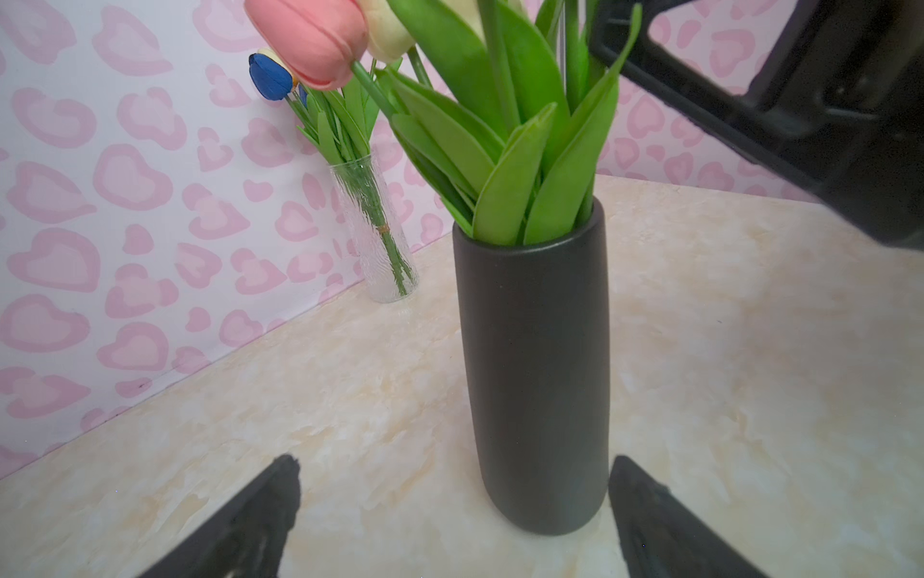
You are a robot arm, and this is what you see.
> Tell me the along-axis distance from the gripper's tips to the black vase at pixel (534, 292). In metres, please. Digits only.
0.056
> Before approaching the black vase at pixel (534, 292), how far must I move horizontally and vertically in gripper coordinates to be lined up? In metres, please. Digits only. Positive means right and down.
(0.036, -0.027)
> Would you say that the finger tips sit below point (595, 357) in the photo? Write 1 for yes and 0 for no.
1
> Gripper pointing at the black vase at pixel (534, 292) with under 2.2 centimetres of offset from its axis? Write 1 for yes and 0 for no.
0
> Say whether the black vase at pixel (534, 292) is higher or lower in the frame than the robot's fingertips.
higher
